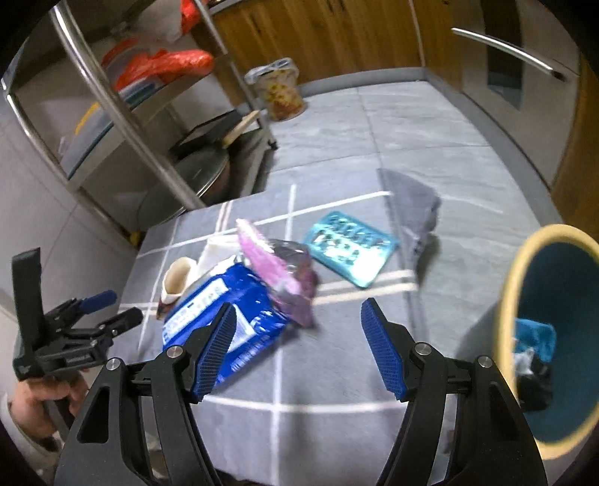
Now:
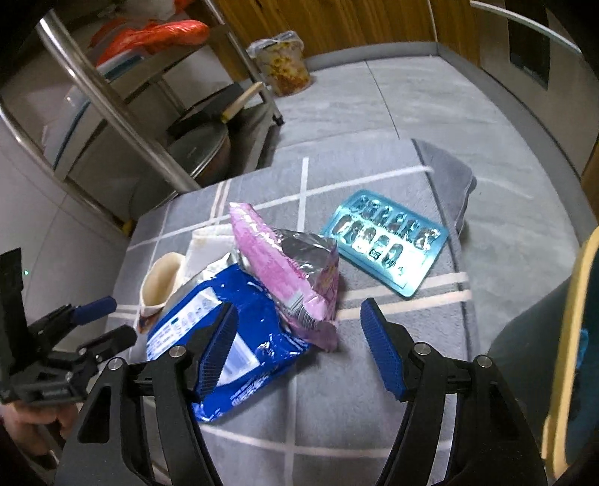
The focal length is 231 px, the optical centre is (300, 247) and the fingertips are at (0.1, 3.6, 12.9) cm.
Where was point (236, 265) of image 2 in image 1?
[239, 263]
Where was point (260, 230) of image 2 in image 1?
[259, 239]
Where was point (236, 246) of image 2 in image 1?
[240, 250]
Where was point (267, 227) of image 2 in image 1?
[263, 237]
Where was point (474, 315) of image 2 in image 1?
[418, 302]
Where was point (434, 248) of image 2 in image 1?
[385, 252]
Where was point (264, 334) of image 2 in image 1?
[258, 311]
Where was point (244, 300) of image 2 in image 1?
[244, 286]
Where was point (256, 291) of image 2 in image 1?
[254, 281]
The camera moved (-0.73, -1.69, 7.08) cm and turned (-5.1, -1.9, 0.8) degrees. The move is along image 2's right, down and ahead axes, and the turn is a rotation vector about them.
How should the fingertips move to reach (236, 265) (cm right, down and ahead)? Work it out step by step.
Same point in image 1: (239, 263)
Lens distortion: small
Without the rotation = (239, 263) rotated by (5.1, 1.9, -0.8) degrees = (247, 243)
Parallax in y = 243 - 265 = -22 px
Pixels from centre = 243 - 247 = -4 px
Depth = (focal length * move down - pixels from centre * move ahead) / parallax = (231 * (-1.69) - (-4) * 7.08) / (-22) = (-390.39 - (-28.32)) / (-22) = -362.07 / (-22) = 16.5 cm
Right of the camera: about -4.7 cm
Down from the camera: about 1.4 cm
Offset = (right, down, depth) - fingertips = (-4.7, 1.4, 16.5) - (0.1, 3.6, 12.9) = (-4.8, -2.2, 3.6) cm
If I closed now, would that point be between the fingertips? no
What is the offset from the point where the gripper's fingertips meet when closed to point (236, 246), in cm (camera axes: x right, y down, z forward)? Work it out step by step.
Same point in image 1: (240, 250)
Lens distortion: small
Without the rotation = (240, 250) rotated by (5.1, 1.9, -0.8) degrees = (248, 230)
Parallax in y = 230 - 246 = -16 px
Pixels from centre = 230 - 247 = -17 px
Depth = (focal length * move down - pixels from centre * move ahead) / parallax = (231 * (-1.69) - (-17) * 7.08) / (-16) = (-390.39 - (-120.36)) / (-16) = -270.03 / (-16) = 16.9 cm
Right of the camera = (x - centre x) * depth / focal length = (236 - 300) * 16.9 / 231 = -4.7 cm
Down from the camera = (y - centre y) * depth / focal length = (246 - 247) * 16.9 / 231 = -0.1 cm
Offset = (right, down, depth) - fingertips = (-4.7, -0.1, 16.9) - (0.1, 3.6, 12.9) = (-4.8, -3.7, 4.0) cm
If I closed now, would that point be between the fingertips? no
